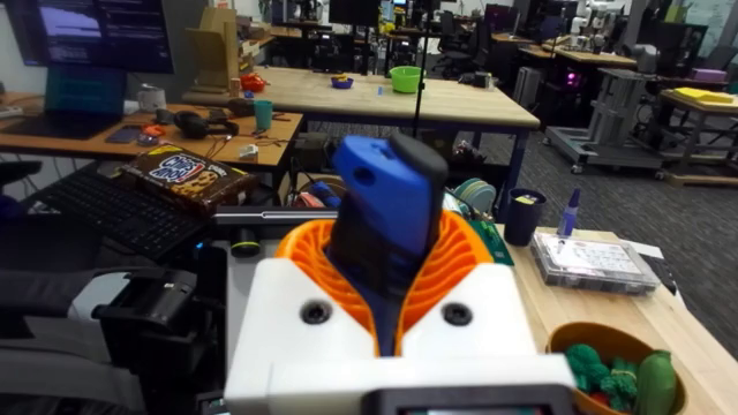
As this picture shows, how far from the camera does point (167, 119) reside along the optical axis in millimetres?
1574

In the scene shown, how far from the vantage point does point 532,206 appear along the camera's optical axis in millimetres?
868

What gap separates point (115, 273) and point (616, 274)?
30.92 inches

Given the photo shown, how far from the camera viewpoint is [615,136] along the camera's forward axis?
3559mm

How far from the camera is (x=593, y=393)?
507 millimetres

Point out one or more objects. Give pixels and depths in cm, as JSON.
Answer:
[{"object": "dark green vegetable", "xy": [655, 380], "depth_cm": 47.4}]

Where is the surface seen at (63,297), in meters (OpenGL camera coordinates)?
(-0.265, -0.083, -0.360)

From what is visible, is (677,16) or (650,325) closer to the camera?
(650,325)

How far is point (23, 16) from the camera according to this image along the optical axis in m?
1.500

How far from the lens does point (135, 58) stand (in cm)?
157.3

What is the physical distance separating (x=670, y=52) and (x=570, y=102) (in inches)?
34.44

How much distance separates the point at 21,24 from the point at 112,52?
31.0cm

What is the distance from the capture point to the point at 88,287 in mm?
368

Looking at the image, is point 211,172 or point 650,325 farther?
point 211,172

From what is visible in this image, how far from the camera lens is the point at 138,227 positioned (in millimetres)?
851

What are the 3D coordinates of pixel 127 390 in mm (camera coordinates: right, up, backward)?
(-227, -174, -387)

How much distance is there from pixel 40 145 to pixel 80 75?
441 millimetres
